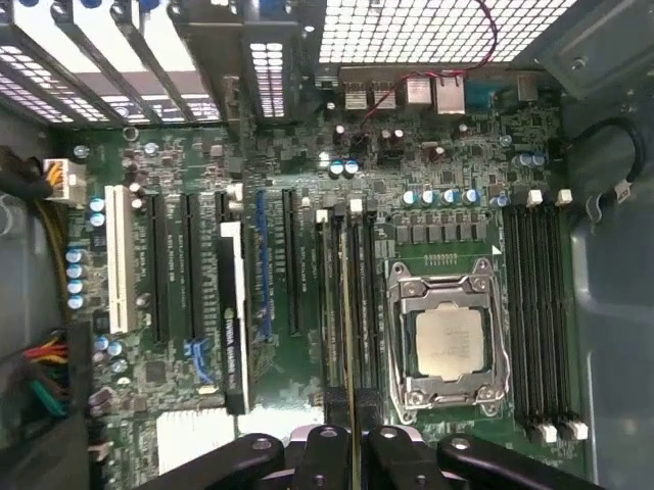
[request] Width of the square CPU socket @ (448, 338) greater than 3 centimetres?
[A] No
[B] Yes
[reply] B
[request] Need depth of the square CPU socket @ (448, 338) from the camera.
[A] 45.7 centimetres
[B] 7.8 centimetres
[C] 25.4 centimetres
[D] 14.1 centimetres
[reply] C
